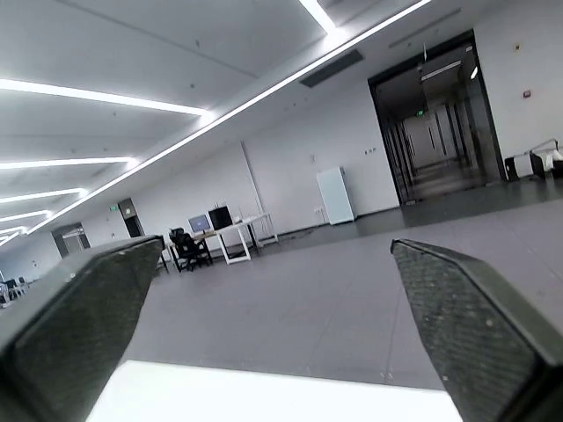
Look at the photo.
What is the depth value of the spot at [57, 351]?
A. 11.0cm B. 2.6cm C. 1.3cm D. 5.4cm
D

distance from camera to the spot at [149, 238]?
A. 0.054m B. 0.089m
B

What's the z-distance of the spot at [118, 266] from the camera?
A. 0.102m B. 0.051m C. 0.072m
C

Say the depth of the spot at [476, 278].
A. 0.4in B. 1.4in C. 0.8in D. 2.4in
D

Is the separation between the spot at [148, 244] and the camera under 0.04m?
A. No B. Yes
A

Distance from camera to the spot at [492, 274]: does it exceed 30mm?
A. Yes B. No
A

